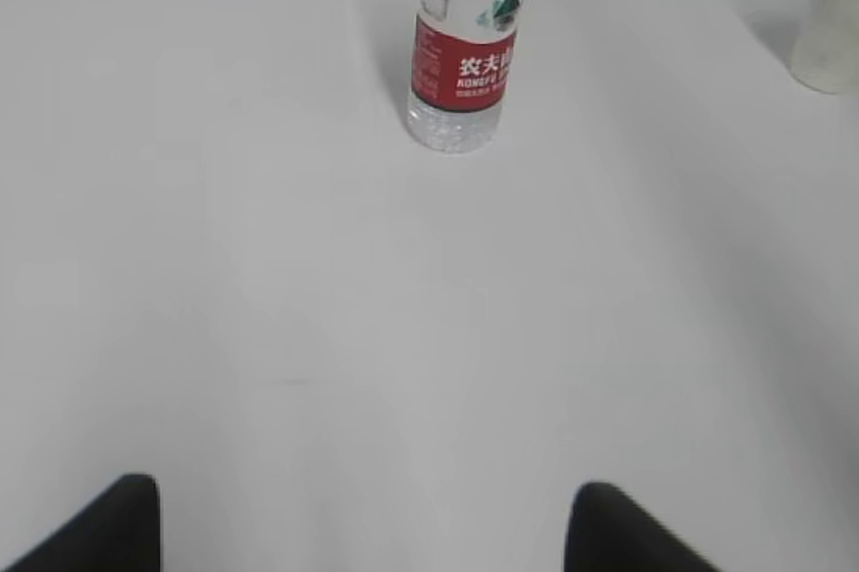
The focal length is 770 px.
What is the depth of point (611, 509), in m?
0.101
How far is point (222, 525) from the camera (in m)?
0.336
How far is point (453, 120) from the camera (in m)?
0.469
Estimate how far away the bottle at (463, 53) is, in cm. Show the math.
True size ~ 5.5 cm
Edge pixels: (413, 48), (510, 58)
Size in pixels = sqrt((510 - 413)**2 + (58 - 48)**2) = 98 px
Distance from the camera = focal length * true size / size in pixels = 770 * 5.5 / 98 = 43.2 cm
